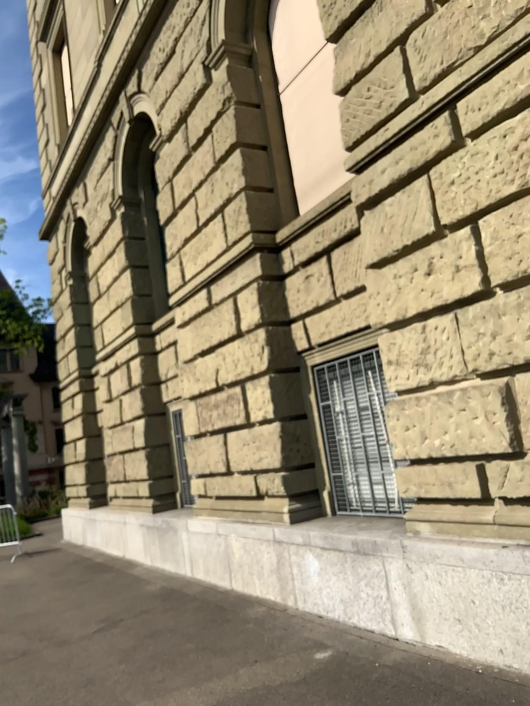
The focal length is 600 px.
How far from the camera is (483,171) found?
3.74 meters

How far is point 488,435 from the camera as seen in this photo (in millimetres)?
3740

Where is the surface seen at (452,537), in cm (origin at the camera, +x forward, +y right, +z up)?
(398, 126, -129)

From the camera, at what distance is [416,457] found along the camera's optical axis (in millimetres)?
4273

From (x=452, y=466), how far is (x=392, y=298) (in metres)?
1.30

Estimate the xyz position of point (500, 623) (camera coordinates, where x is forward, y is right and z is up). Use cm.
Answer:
(347, 138, -162)

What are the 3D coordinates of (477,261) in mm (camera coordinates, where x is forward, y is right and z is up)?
(3797, 1362, 532)

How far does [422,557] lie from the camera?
416 cm

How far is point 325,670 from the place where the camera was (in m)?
3.98

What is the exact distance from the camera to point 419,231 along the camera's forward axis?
4.23 metres

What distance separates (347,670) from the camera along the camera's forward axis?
393cm

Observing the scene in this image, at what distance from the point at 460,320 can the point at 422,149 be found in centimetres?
127

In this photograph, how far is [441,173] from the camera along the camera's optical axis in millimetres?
4047

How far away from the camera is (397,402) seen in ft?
14.7
